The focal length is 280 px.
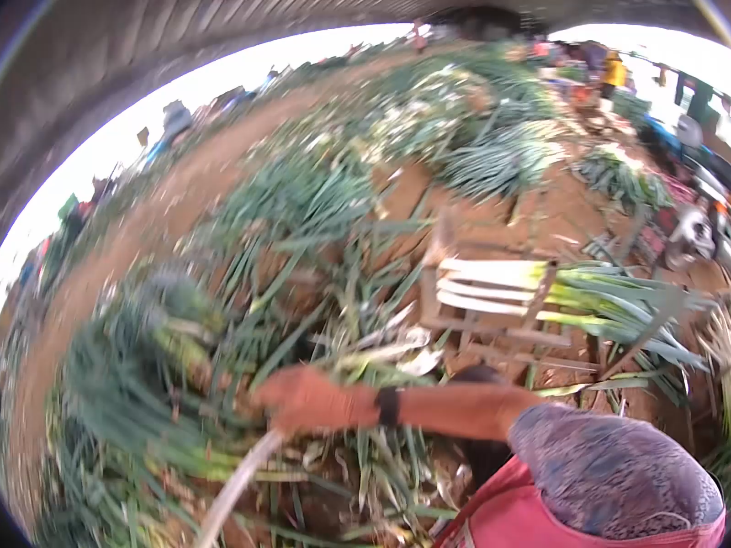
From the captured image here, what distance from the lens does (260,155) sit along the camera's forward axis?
2.16 meters

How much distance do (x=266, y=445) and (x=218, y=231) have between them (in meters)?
1.52

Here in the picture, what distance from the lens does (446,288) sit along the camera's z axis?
706 mm

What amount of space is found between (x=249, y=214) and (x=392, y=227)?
0.86 meters

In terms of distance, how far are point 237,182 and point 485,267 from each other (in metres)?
2.01

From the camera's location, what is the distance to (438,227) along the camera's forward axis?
760 mm

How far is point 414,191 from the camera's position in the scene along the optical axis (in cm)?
141.0

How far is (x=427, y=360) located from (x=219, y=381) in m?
0.67

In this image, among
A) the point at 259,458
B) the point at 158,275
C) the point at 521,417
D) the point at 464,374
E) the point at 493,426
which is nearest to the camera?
the point at 521,417

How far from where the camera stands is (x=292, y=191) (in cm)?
157.8

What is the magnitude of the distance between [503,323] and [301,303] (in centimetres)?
73.4

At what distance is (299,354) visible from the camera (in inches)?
34.09

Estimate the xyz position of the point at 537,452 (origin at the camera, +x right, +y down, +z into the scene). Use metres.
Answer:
(0.153, 0.158, 0.178)

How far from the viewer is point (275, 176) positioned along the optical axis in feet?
5.78

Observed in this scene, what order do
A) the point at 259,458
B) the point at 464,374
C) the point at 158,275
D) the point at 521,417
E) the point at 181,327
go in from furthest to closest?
the point at 158,275, the point at 181,327, the point at 464,374, the point at 259,458, the point at 521,417

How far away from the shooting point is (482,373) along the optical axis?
748 millimetres

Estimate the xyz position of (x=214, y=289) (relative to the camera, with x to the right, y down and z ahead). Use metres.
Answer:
(-0.701, 0.067, 1.173)

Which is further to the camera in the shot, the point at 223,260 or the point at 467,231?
the point at 223,260

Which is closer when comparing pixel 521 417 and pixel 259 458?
pixel 521 417

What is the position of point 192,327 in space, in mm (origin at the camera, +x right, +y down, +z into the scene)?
(-691, 206, 951)

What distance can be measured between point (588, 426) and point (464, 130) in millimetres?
2015

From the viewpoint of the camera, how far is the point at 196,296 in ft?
3.71

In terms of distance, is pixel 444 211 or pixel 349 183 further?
pixel 349 183
